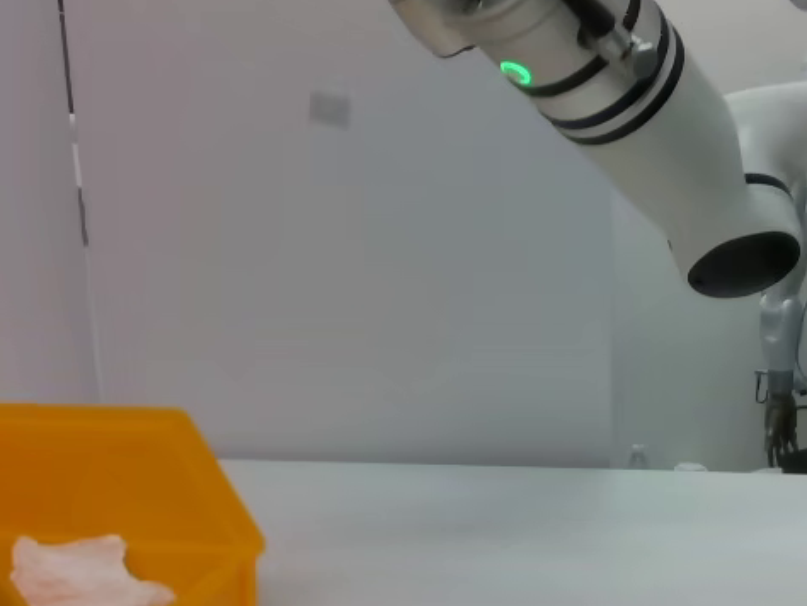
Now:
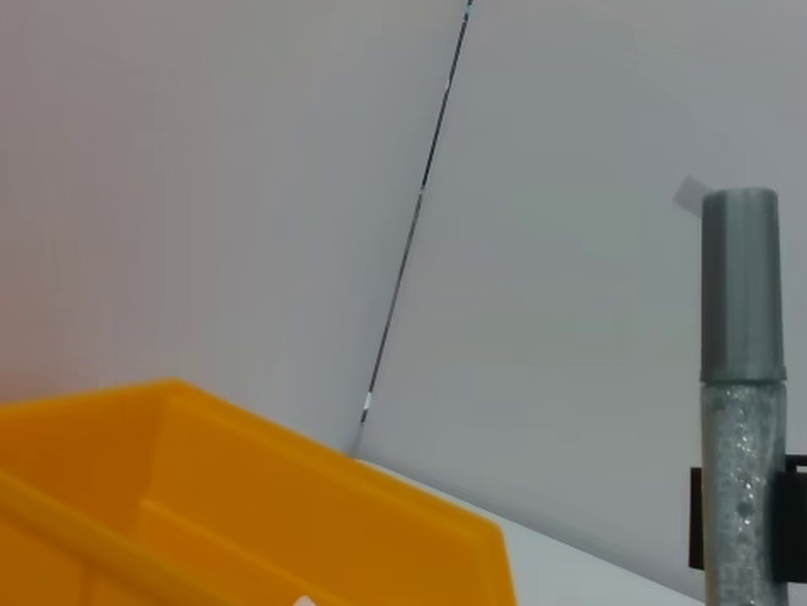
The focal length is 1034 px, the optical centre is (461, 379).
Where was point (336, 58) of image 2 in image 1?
out of view
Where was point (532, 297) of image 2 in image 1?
[217, 249]
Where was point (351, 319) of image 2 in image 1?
[49, 325]
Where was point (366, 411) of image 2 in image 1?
hidden
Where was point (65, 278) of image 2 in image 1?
out of view
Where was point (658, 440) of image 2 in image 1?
[374, 338]
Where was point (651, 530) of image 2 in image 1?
[398, 421]
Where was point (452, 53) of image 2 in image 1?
[58, 48]
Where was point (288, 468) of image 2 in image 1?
out of view
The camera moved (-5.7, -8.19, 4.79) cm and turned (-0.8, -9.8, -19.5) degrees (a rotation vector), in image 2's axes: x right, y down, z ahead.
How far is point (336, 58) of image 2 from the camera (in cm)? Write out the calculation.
Match in image 1: out of view, so can't triangulate
Depth ≈ 62.0 cm
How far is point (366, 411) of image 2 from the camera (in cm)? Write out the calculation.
Match in image 1: hidden, so can't triangulate
Depth ≈ 82.0 cm
